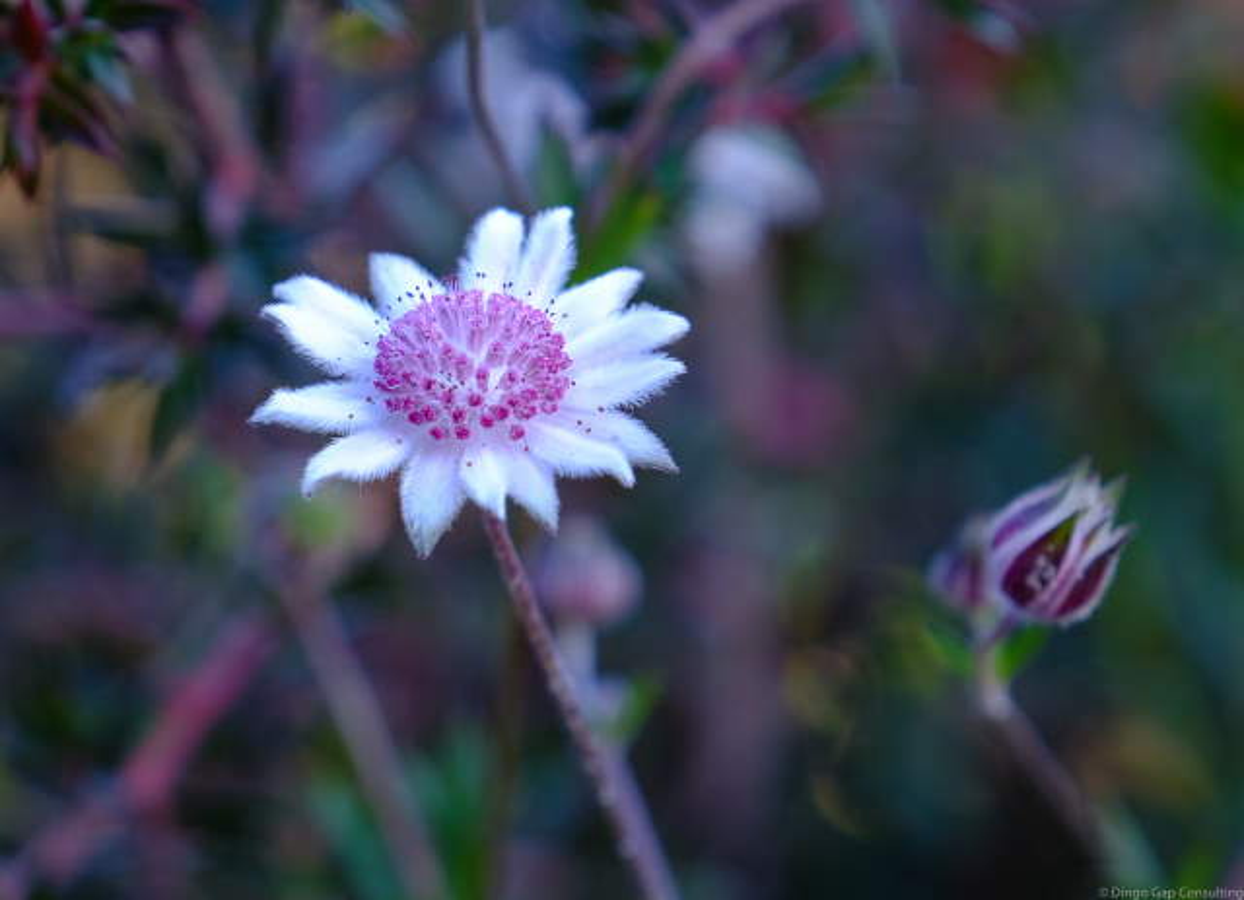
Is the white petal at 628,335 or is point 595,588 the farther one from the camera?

point 595,588

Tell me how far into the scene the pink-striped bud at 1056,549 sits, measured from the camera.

around 126 mm

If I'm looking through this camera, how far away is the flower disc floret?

around 123 mm

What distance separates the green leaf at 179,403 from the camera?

around 141 mm

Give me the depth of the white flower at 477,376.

around 123 mm

